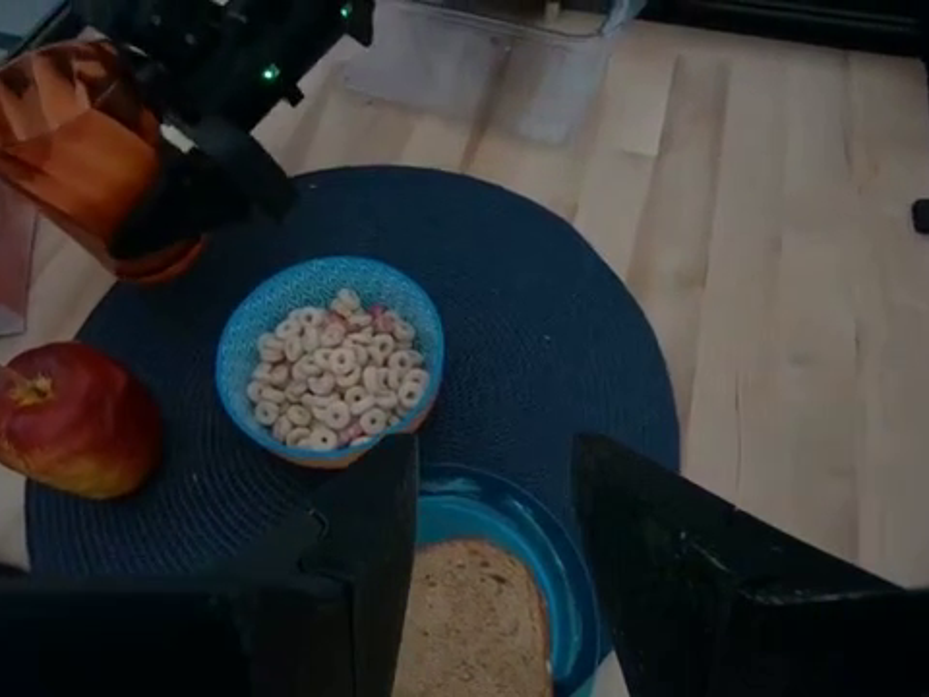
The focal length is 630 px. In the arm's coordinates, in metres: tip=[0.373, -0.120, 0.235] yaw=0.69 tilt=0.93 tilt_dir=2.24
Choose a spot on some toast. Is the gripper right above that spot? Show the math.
Toast: pixel (473, 620)
Going straight down, the gripper lands at: (461, 656)
Error right in the image: about 0.006 m
Error up in the image: about 0.016 m
Image right, in the arm's axes = (cos(yaw), sin(yaw)) = (cos(0.69), sin(0.69)) = (0.771, 0.637)
Image up, in the arm's axes = (-sin(yaw), cos(yaw)) = (-0.637, 0.771)
Move = error right * image right + error up * image up = 0.006 * (0.771, 0.637) + 0.016 * (-0.637, 0.771) = (-0.006, 0.016) m
Target = tip + move = (0.373, -0.120) + (-0.006, 0.016) = (0.367, -0.104) m
Distance to move = sqrt((-0.006)^2 + 0.016^2) = 0.017 m
Lined up (within 0.02 m)? 0.017 < 0.02, so yes
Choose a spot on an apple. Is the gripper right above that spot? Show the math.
Apple: pixel (68, 419)
Going straight down, the gripper lands at: (461, 656)
Error right in the image: about -0.186 m
Error up in the image: about 0.092 m
Image right, in the arm's axes = (cos(yaw), sin(yaw)) = (cos(0.69), sin(0.69)) = (0.771, 0.637)
Image up, in the arm's axes = (-sin(yaw), cos(yaw)) = (-0.637, 0.771)
Move = error right * image right + error up * image up = -0.186 * (0.771, 0.637) + 0.092 * (-0.637, 0.771) = (-0.202, -0.048) m
Target = tip + move = (0.373, -0.120) + (-0.202, -0.048) = (0.171, -0.168) m
Distance to move = sqrt((-0.202)^2 + (-0.048)^2) = 0.208 m
Lined up (within 0.02 m)? 0.208 >= 0.02, so no
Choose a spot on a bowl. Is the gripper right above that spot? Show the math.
Bowl: pixel (333, 361)
Going straight down, the gripper lands at: (461, 656)
Error right in the image: about -0.067 m
Error up in the image: about 0.137 m
Image right, in the arm's axes = (cos(yaw), sin(yaw)) = (cos(0.69), sin(0.69)) = (0.771, 0.637)
Image up, in the arm's axes = (-sin(yaw), cos(yaw)) = (-0.637, 0.771)
Move = error right * image right + error up * image up = -0.067 * (0.771, 0.637) + 0.137 * (-0.637, 0.771) = (-0.139, 0.063) m
Target = tip + move = (0.373, -0.120) + (-0.139, 0.063) = (0.234, -0.057) m
Distance to move = sqrt((-0.139)^2 + 0.063^2) = 0.153 m
Lined up (within 0.02 m)? 0.153 >= 0.02, so no
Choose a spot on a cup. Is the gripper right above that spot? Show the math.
Cup: pixel (62, 140)
Going straight down, the gripper lands at: (461, 656)
Error right in the image: about -0.200 m
Error up in the image: about 0.217 m
Image right, in the arm's axes = (cos(yaw), sin(yaw)) = (cos(0.69), sin(0.69)) = (0.771, 0.637)
Image up, in the arm's axes = (-sin(yaw), cos(yaw)) = (-0.637, 0.771)
Move = error right * image right + error up * image up = -0.200 * (0.771, 0.637) + 0.217 * (-0.637, 0.771) = (-0.292, 0.040) m
Target = tip + move = (0.373, -0.120) + (-0.292, 0.040) = (0.081, -0.080) m
Distance to move = sqrt((-0.292)^2 + 0.040^2) = 0.295 m
Lined up (within 0.02 m)? 0.295 >= 0.02, so no
